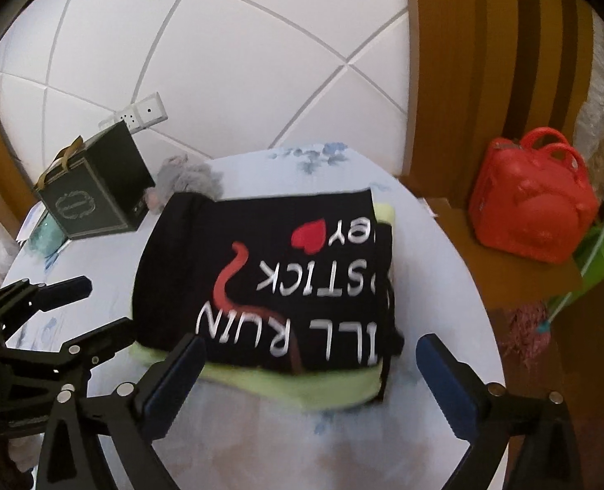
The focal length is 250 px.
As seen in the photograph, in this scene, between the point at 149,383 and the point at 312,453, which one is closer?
the point at 149,383

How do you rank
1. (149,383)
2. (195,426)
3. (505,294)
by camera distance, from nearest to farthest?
(149,383) < (195,426) < (505,294)

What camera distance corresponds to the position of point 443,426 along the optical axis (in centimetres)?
15.0

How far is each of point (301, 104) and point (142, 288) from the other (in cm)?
53.6

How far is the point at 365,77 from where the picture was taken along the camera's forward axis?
478 mm

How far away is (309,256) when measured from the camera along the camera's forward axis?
0.687ft

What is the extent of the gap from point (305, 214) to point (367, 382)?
0.510ft

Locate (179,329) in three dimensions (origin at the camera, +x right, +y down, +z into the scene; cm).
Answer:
(-10.0, 6.7, 18.1)

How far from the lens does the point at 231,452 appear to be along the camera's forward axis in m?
0.163

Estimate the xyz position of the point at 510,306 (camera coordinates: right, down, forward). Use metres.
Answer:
(0.461, 0.128, 0.405)

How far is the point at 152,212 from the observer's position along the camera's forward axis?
1.371ft

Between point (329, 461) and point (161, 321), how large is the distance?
0.185m

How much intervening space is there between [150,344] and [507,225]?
605mm

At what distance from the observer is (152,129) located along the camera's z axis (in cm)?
57.4

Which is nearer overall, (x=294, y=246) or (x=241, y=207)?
(x=294, y=246)

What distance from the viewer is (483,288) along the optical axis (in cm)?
43.2

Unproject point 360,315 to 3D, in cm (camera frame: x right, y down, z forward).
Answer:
(4.0, 4.9, 16.7)

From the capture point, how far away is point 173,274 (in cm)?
20.6

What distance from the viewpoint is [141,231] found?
388mm

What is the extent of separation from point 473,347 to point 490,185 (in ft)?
1.152

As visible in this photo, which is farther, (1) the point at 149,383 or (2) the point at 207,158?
(2) the point at 207,158

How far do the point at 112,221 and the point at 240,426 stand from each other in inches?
16.31

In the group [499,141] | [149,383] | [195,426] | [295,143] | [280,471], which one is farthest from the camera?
[295,143]
